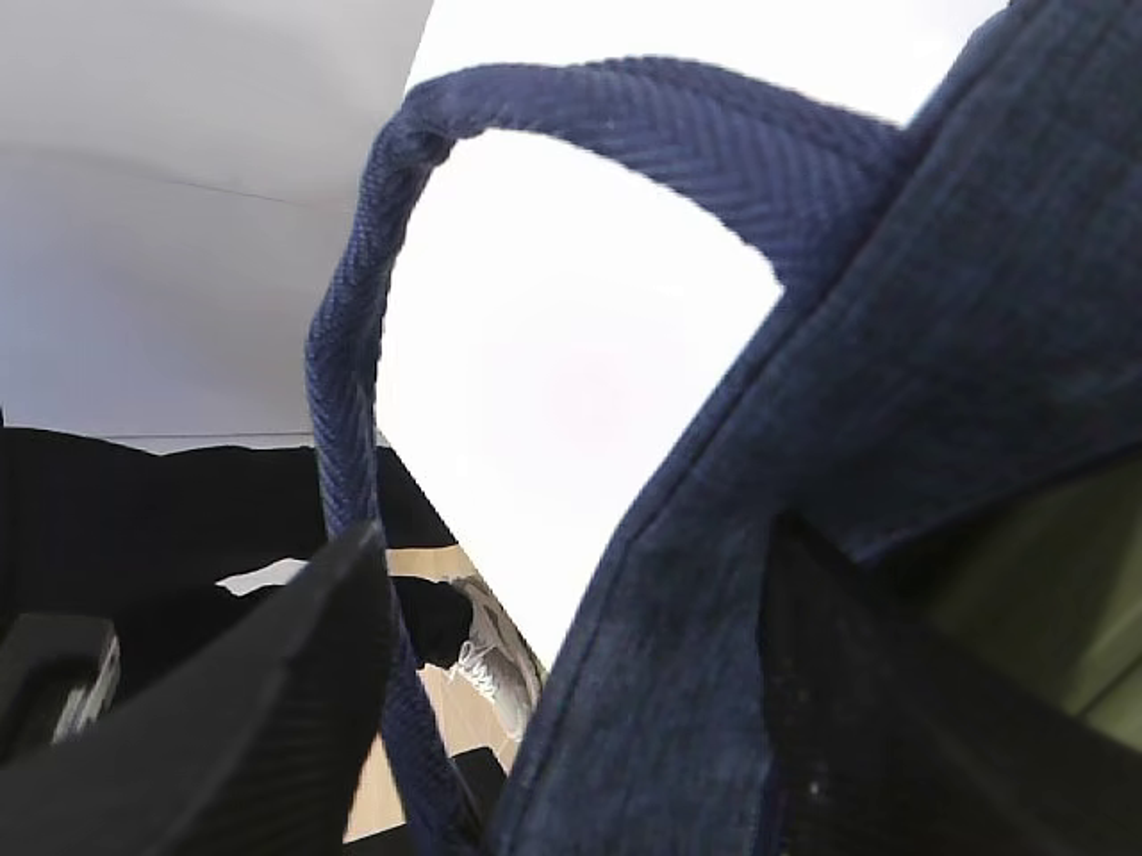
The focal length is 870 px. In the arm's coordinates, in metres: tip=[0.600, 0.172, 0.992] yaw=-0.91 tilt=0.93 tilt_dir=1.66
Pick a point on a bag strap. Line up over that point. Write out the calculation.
Bag strap: at (798, 173)
Going straight down, the gripper lands at: (1093, 489)
Gap right in the picture ≈ 0.040 m (measured parallel to the ground, though from here the point appears left of the landing spot)
Gap up in the picture ≈ 0.047 m
Picture right, in the arm's axes = (cos(yaw), sin(yaw)) = (cos(-0.91), sin(-0.91)) = (0.614, -0.790)
Picture up, in the arm's axes = (-sin(yaw), cos(yaw)) = (0.790, 0.614)
Move = gap right · picture right + gap up · picture up = 0.040 · (0.614, -0.790) + 0.047 · (0.790, 0.614) = (0.062, -0.003) m
Goal = tip + move = (0.600, 0.172) + (0.062, -0.003) = (0.662, 0.169) m
Length of the move = √(0.062² + (-0.003)²) = 0.062 m
Lined up before moving (within 0.02 m)? 0.062 ≥ 0.02, so no
